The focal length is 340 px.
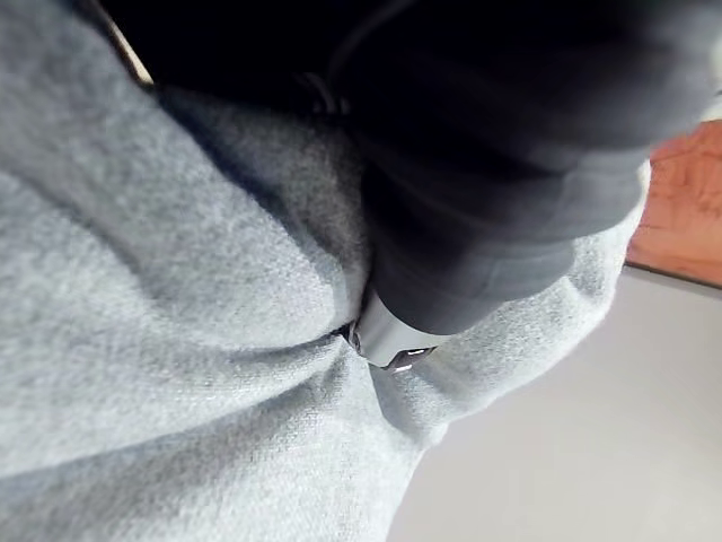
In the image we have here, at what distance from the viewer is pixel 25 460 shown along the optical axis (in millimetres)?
52

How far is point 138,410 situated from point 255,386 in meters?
0.020

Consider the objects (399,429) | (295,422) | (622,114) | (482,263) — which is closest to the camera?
(622,114)

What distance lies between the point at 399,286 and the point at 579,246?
5.4 cm

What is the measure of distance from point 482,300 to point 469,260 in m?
0.011

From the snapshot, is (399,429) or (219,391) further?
(399,429)

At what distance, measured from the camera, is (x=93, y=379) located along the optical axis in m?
0.055

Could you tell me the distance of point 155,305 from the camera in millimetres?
60

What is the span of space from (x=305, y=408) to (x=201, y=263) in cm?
4.7

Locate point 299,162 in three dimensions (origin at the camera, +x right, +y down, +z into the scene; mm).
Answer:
(-13, -22, 64)

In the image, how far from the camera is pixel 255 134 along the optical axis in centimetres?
6.3

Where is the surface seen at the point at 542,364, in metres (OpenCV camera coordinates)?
(0.051, 0.025, 0.102)

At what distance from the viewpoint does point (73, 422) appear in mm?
55

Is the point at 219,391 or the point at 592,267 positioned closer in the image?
the point at 219,391

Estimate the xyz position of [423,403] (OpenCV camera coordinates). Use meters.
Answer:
(0.018, 0.043, 0.120)

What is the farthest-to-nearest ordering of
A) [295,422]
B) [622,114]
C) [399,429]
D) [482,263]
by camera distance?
[399,429]
[295,422]
[482,263]
[622,114]

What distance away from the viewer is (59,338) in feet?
0.169

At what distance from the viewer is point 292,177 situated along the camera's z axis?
6.4 cm

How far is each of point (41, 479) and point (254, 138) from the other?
0.228 ft

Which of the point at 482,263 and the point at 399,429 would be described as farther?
the point at 399,429

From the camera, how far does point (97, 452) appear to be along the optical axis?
0.061 m

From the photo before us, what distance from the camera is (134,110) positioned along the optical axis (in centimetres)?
5.2

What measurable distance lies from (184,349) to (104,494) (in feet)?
0.096
